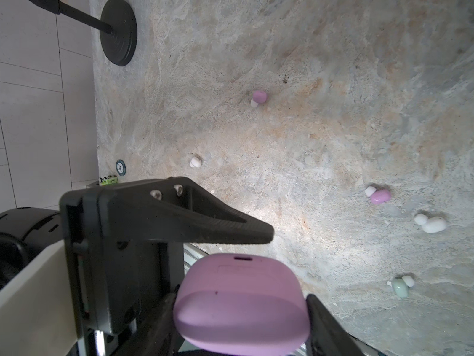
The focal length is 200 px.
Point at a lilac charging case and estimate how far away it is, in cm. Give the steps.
Location: (239, 307)
Endpoints: (175, 301), (306, 308)
Size in the image = √((306 - 175)² + (308 - 301)²) = 131 px
Real size ≈ 5.6 cm
Distance = focal length · real size / size in the image = 200 · 5.6 / 131 = 8.5 cm
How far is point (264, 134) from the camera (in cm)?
31.9
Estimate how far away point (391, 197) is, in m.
0.251
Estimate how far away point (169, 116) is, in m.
0.415
